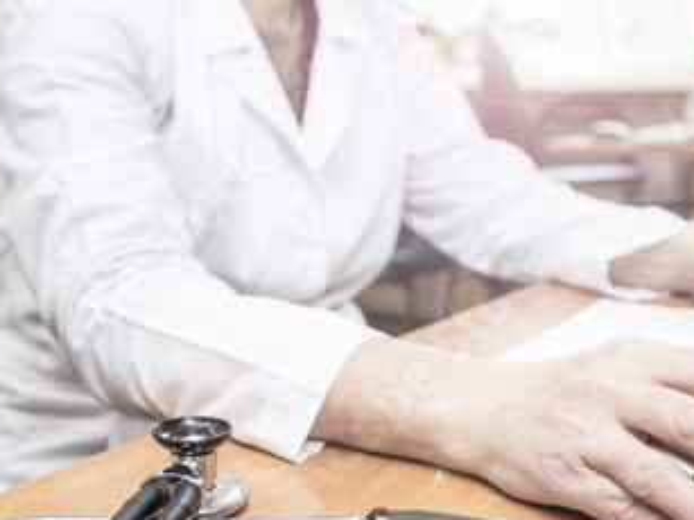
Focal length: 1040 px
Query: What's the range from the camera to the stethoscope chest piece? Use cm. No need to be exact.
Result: 44
